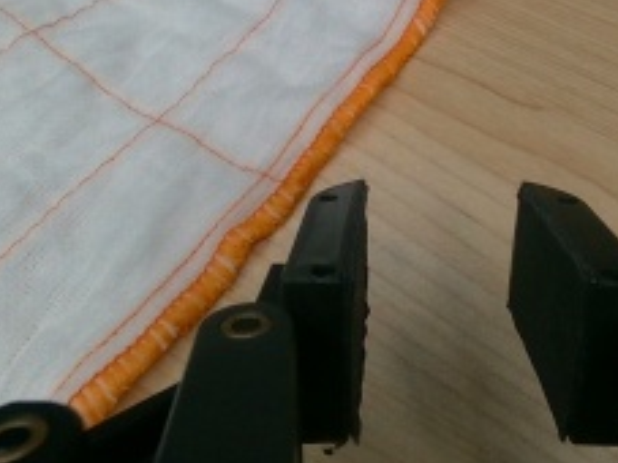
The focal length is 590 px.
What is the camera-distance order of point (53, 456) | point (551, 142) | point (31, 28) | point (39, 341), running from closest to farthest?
point (53, 456)
point (39, 341)
point (551, 142)
point (31, 28)

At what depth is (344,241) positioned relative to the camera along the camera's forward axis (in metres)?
0.09

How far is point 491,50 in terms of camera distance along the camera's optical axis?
0.565 feet

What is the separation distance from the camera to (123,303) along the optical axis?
0.13m

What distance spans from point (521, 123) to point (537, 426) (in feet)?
0.27

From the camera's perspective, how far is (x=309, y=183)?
151 millimetres

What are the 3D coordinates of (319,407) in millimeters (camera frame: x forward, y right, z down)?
(81, 2, 23)

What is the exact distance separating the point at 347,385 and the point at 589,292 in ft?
0.11

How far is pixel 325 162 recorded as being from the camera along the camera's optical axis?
154 mm

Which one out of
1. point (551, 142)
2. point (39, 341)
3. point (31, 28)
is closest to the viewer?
point (39, 341)

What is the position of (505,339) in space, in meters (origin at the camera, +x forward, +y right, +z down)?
(0.127, 0.043, 0.024)

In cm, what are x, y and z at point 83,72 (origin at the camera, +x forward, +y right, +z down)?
(16.6, -6.0, -4.3)

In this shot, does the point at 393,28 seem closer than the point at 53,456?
No

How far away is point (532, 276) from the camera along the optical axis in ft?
0.29

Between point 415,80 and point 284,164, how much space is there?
0.157 ft

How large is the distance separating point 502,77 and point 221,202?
88 millimetres

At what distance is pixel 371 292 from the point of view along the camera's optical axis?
135mm

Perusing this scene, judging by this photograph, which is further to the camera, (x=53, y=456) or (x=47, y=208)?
(x=47, y=208)

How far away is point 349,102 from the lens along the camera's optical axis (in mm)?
159

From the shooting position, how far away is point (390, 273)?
0.14m

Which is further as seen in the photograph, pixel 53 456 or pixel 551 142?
pixel 551 142

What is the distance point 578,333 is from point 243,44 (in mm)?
131

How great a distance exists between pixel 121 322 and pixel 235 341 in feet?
0.22
